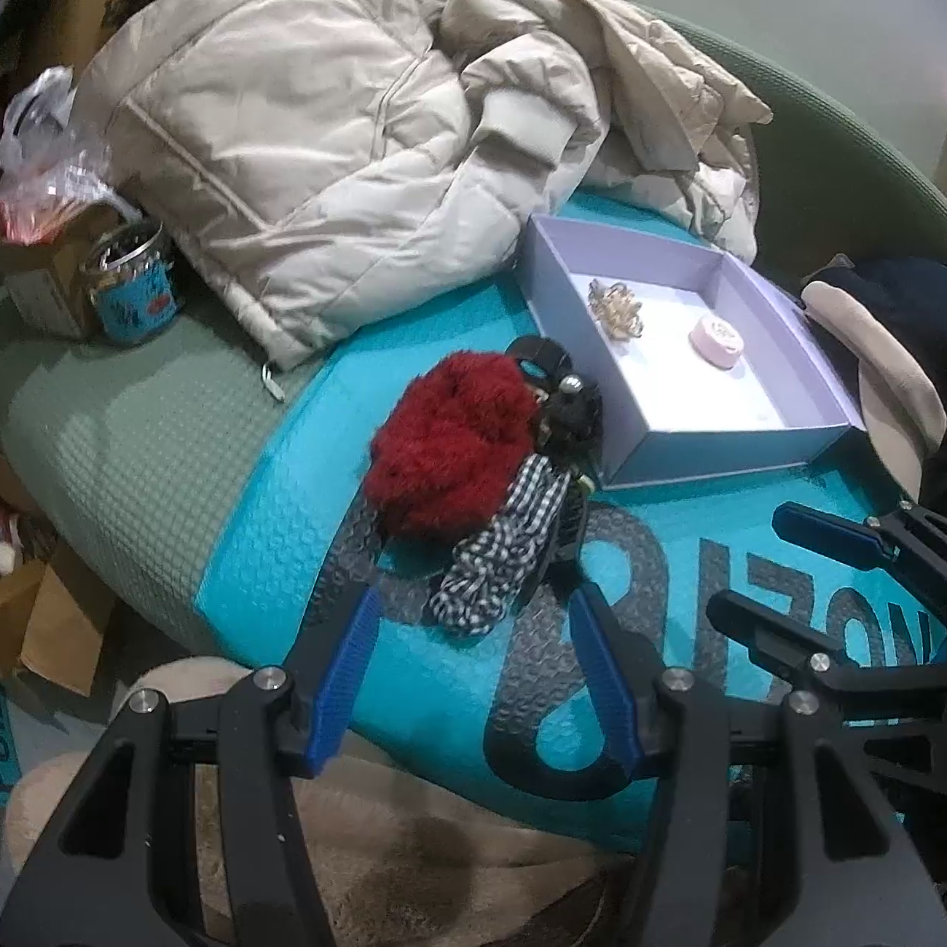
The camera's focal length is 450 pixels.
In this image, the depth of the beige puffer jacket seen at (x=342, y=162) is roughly 26.2 centimeters.
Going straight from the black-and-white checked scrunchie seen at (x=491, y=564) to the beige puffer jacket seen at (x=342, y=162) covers 29.4 centimeters.
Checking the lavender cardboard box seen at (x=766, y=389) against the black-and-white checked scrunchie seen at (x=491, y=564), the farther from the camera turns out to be the lavender cardboard box.
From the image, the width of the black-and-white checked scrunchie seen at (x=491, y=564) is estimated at 3.0 centimeters.
